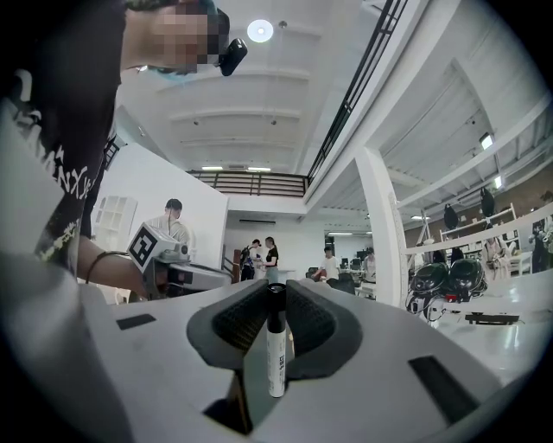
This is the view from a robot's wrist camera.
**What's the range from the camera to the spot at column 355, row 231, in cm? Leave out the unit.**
505.0

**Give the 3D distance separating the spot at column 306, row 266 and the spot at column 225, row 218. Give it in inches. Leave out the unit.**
136.2

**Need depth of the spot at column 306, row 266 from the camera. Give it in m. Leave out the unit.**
4.359

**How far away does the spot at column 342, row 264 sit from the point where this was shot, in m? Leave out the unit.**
5.072

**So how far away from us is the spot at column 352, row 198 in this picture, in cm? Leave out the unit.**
317.1

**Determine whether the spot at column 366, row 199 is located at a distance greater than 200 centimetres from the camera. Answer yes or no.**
No.

